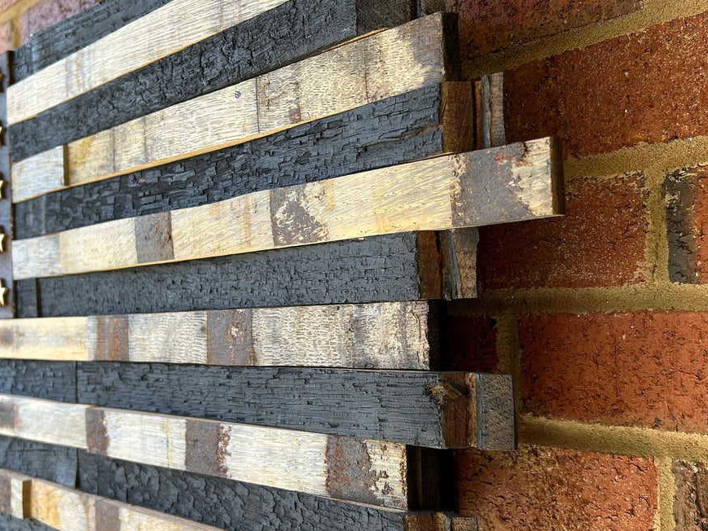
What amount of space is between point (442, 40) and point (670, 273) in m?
0.20

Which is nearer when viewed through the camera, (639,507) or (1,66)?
(639,507)

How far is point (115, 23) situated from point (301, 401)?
43cm

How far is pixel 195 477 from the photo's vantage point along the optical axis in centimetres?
72

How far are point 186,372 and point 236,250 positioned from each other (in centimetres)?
14

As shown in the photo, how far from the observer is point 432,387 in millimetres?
505

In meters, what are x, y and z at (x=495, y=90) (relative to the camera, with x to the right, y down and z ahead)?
(0.08, -0.10, 0.49)

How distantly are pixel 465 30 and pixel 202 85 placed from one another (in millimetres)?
219

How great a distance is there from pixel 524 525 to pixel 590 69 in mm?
322

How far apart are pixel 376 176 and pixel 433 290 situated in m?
0.08

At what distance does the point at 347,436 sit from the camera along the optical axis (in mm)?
565

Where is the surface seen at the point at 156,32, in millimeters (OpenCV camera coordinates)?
(-173, -204, 751)

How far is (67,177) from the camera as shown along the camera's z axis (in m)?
0.89

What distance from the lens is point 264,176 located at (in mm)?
640

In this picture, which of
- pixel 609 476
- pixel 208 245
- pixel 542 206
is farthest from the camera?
pixel 208 245

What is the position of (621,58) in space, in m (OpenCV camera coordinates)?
(0.17, -0.14, 0.53)

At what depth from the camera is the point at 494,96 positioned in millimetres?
491

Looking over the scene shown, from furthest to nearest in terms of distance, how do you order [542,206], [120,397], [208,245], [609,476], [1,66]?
[1,66], [120,397], [208,245], [609,476], [542,206]

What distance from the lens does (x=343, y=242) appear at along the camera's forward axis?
1.85 ft

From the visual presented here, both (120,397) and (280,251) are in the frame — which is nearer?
(280,251)

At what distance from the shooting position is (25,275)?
982 mm

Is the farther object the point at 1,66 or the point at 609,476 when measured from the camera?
the point at 1,66

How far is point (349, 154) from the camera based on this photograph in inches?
22.2
